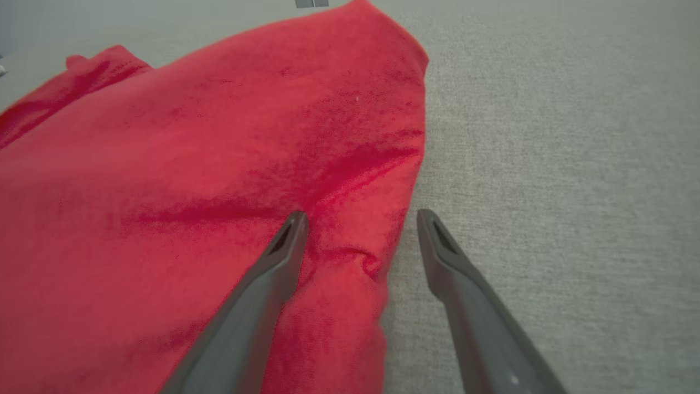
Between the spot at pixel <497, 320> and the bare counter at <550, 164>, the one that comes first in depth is the spot at pixel <497, 320>.
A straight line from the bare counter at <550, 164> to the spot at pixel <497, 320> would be 10.0 centimetres long.
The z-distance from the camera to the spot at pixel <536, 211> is 11.6 centimetres.
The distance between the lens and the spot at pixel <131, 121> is 10.6 centimetres.
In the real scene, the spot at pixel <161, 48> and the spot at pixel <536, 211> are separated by 33.6 centimetres, point to point.
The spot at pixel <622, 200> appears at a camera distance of 11.5 centimetres.
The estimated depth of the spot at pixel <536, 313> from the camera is 9.5 centimetres.
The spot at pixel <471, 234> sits 11.3 centimetres from the camera.
